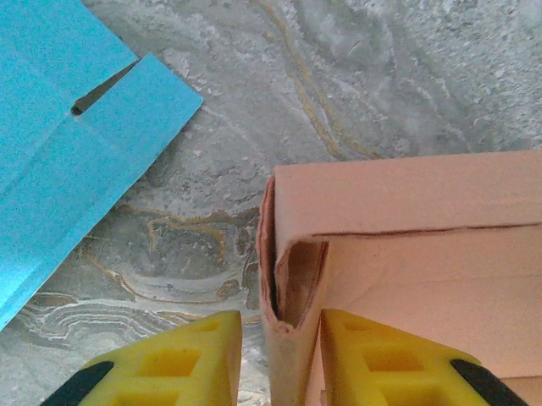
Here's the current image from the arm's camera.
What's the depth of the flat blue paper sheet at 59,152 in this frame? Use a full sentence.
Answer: The estimated depth of the flat blue paper sheet at 59,152 from the camera is 9.7 centimeters.
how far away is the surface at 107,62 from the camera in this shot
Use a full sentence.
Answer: The surface at 107,62 sits 10.3 centimeters from the camera.
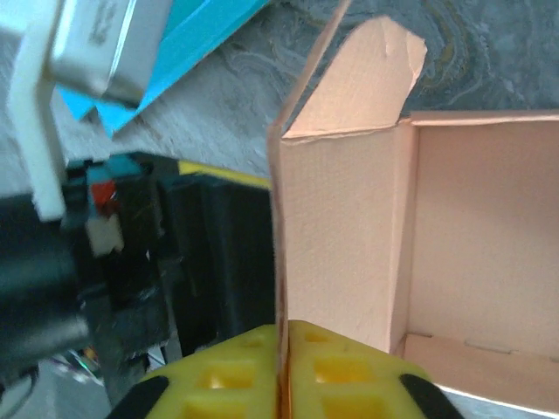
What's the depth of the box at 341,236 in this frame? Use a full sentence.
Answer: The estimated depth of the box at 341,236 from the camera is 13.0 centimeters.
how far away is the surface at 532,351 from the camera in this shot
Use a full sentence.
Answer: The surface at 532,351 sits 19.7 centimeters from the camera.
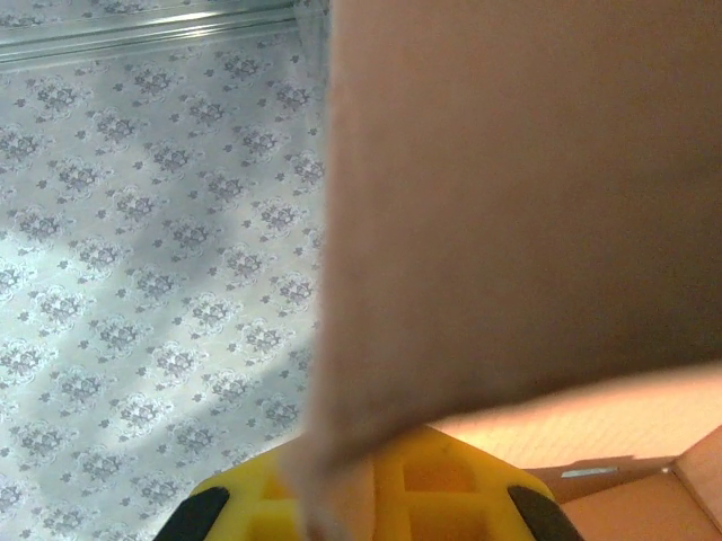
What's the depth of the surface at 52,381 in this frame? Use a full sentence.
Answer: The estimated depth of the surface at 52,381 from the camera is 60.6 centimeters.
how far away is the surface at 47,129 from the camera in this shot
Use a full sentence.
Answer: The surface at 47,129 sits 61.2 centimeters from the camera.
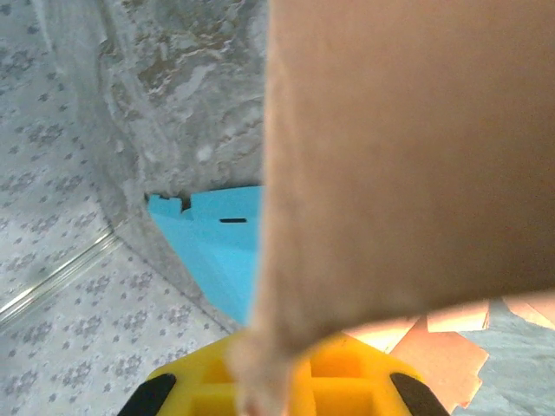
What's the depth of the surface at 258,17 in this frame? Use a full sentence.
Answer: The estimated depth of the surface at 258,17 from the camera is 20.6 centimeters.
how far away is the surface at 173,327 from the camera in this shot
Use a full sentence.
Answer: The surface at 173,327 sits 69.3 centimeters from the camera.
